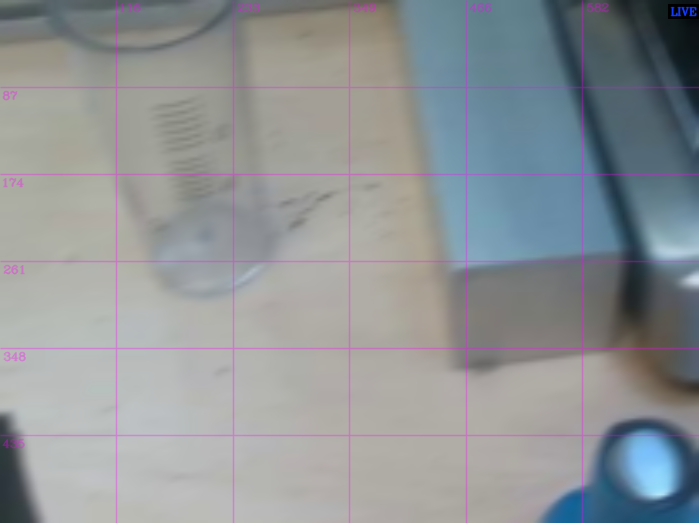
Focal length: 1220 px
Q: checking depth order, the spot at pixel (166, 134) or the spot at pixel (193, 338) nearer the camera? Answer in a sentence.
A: It's the spot at pixel (166, 134).
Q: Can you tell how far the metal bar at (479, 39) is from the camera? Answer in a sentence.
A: The camera is 40.9 centimetres from the metal bar at (479, 39).
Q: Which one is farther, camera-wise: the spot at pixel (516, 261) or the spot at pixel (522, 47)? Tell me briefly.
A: Probably the spot at pixel (522, 47).
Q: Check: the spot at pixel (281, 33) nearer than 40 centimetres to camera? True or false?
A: false
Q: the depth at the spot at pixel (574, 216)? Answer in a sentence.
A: The depth is 35.6 centimetres.
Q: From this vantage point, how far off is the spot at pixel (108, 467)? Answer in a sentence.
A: That's 37.4 centimetres.
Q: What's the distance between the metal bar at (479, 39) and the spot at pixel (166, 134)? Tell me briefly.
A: Looks like 12.0 centimetres.
